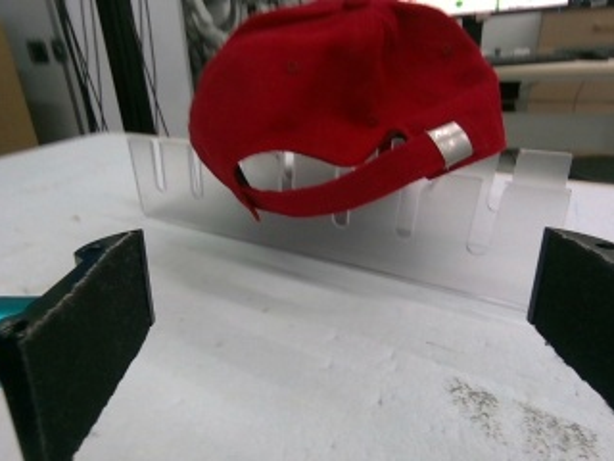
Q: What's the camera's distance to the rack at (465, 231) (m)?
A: That's 0.213 metres.
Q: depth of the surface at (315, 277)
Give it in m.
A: Depth: 0.251 metres.
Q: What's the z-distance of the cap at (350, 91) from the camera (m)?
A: 0.228 metres.
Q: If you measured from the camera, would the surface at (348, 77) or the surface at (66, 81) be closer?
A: The surface at (348, 77) is the nearer one.
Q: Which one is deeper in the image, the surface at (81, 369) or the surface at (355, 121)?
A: The surface at (355, 121), I'd say.
